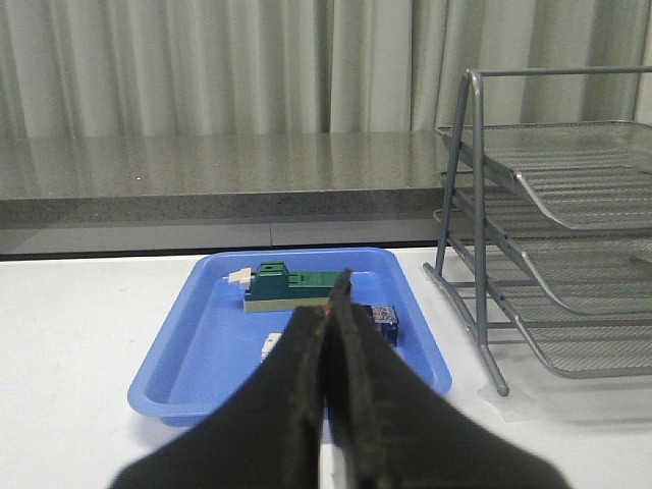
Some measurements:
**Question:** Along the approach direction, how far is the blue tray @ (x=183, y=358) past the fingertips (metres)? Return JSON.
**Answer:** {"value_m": 0.301}

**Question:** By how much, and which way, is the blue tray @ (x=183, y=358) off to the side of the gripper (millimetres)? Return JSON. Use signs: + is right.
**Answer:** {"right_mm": -128}

